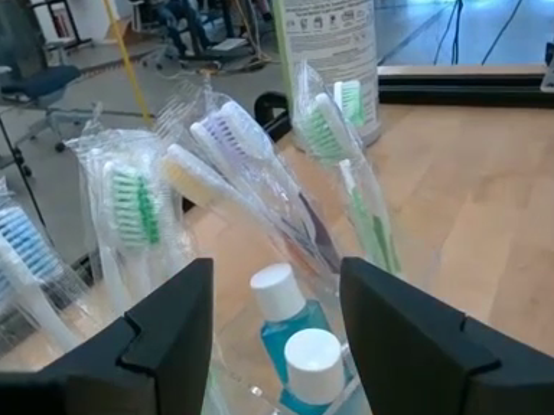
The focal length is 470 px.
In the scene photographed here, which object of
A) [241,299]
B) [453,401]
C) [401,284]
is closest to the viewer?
[453,401]

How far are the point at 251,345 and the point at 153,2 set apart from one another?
16.524 feet

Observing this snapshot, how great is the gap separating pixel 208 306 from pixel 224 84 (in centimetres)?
405.2

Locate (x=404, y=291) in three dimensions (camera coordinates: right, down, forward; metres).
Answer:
(0.023, 0.015, 0.088)

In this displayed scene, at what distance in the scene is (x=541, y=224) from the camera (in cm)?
38.8

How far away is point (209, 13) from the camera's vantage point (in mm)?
4709

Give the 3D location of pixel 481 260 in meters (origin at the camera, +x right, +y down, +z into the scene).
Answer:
(0.150, 0.039, 0.363)

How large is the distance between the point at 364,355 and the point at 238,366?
0.230 m

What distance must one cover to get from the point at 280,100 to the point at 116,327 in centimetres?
61.3

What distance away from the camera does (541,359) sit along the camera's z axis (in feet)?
0.214

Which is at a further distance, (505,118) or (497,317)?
(505,118)

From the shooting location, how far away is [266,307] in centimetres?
22.8

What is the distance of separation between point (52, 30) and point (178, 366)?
6849mm

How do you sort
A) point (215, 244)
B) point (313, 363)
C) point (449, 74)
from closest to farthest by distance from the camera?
point (313, 363), point (215, 244), point (449, 74)

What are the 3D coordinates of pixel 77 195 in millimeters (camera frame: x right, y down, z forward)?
(-1144, -69, 2570)

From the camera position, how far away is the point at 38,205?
2.535m

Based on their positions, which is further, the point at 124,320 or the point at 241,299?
the point at 241,299

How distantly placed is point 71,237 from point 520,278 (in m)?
2.170

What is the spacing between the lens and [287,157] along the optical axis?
57.2 centimetres

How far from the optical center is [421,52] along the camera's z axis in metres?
3.385

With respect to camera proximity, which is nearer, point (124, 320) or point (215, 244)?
point (124, 320)

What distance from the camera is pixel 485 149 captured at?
1.670ft

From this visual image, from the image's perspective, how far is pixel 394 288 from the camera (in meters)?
0.090
